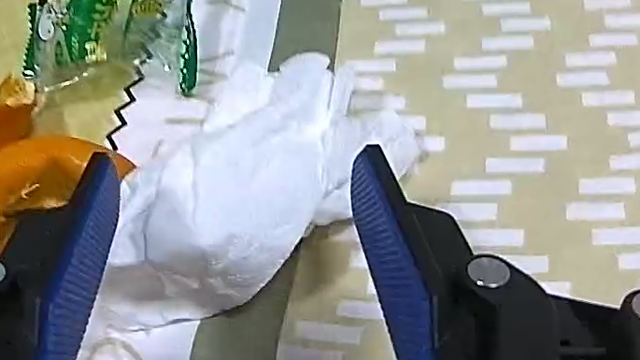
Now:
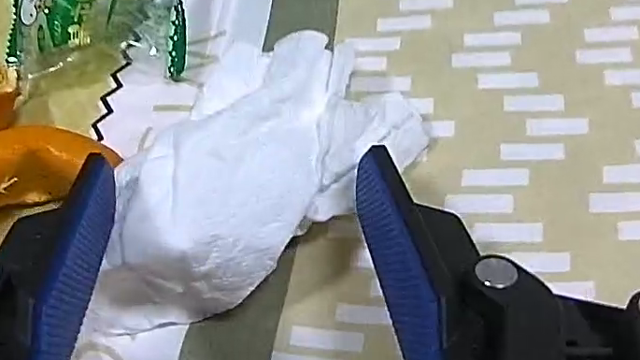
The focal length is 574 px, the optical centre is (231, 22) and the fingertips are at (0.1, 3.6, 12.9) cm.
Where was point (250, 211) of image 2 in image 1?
[265, 214]
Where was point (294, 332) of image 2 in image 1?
[298, 326]
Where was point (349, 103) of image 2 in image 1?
[349, 119]
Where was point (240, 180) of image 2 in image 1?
[254, 186]
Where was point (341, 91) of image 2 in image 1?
[343, 108]
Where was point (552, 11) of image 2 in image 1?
[536, 37]
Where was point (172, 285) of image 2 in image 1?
[189, 282]
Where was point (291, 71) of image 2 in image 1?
[296, 89]
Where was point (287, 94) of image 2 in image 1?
[294, 110]
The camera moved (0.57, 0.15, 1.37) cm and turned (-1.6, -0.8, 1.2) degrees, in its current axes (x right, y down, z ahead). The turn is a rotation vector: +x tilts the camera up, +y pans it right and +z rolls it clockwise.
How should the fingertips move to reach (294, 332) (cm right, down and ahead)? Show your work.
Same point in image 1: (298, 326)
Lens distortion: large, but it mostly cancels out here
Corrected for the turn = (298, 326) rotated by (1.6, 0.8, -1.2) degrees = (311, 305)
Parallax in y = 305 - 332 = -27 px
Pixels from centre = 305 - 22 = 283 px
Depth = (focal length · move down - pixels from centre · move ahead) / parallax = (574 · 0.15 - 283 · 1.37) / (-27) = (86.1 - 387.71) / (-27) = -301.61 / (-27) = 11.2 cm
Right of the camera ≈ 1.4 cm
Down from the camera ≈ 6.8 cm
Offset = (right, down, depth) - fingertips = (1.4, 6.8, 11.2) - (0.1, 3.6, 12.9) = (1.3, 3.2, -1.7) cm
Would the fingertips close on that exact spot? no
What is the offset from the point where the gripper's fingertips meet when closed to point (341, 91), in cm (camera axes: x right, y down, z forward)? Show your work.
Same point in image 1: (343, 108)
Lens distortion: small
Corrected for the turn = (343, 108) rotated by (1.6, 0.8, -1.2) degrees = (353, 89)
Parallax in x = 353 - 341 = 12 px
Pixels from centre = 353 - 231 = 122 px
Depth = (focal length · move right - pixels from centre · move ahead) / parallax = (574 · 0.57 - 122 · 1.37) / 12 = (327.18 - 167.14) / 12 = 160.04 / 12 = 13.3 cm
Right of the camera = (x - centre x) · depth / focal length = (341 - 231) · 13.3 / 574 = 2.5 cm
Down from the camera = (y - centre y) · depth / focal length = (91 - 22) · 13.3 / 574 = 1.6 cm
Offset = (right, down, depth) - fingertips = (2.5, 1.6, 13.3) - (0.1, 3.6, 12.9) = (2.4, -2.0, 0.4) cm
Would the fingertips close on that exact spot? no
